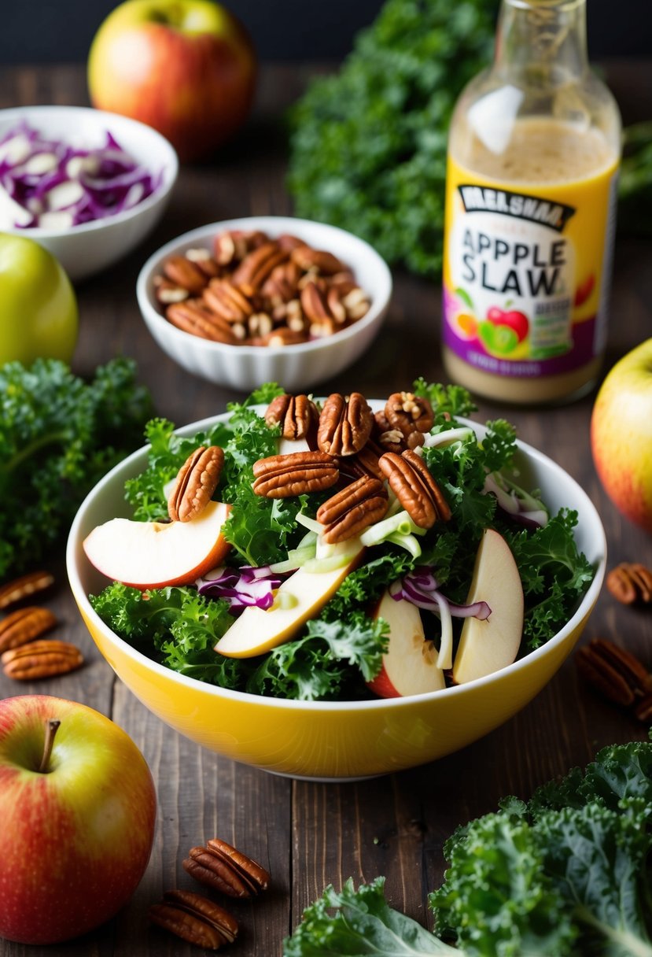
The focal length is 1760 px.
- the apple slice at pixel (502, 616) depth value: 68.5 cm
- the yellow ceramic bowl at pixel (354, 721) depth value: 64.6 cm
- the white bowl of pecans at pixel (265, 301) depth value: 97.1 cm
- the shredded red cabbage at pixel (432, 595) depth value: 67.9 cm
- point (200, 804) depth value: 71.5 cm
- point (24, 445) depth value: 85.7 cm
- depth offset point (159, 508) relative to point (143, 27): -40.4 cm
